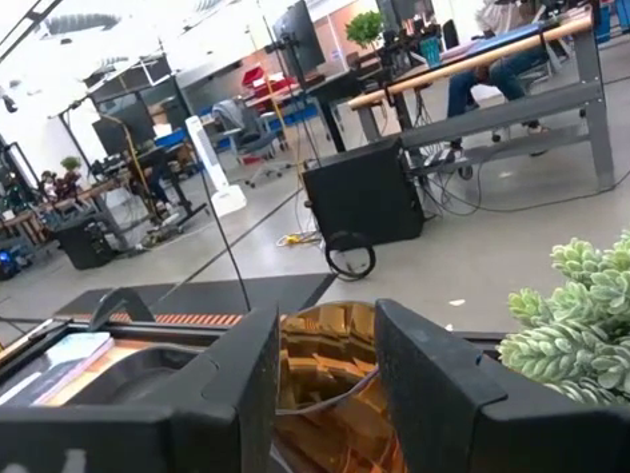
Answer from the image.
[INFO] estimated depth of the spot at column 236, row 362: 7 centimetres
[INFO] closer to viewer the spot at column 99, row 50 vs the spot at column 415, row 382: The spot at column 415, row 382
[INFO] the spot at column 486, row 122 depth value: 237 centimetres
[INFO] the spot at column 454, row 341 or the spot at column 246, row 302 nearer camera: The spot at column 454, row 341
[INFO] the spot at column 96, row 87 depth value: 503 centimetres
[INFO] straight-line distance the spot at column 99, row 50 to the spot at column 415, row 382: 599 centimetres
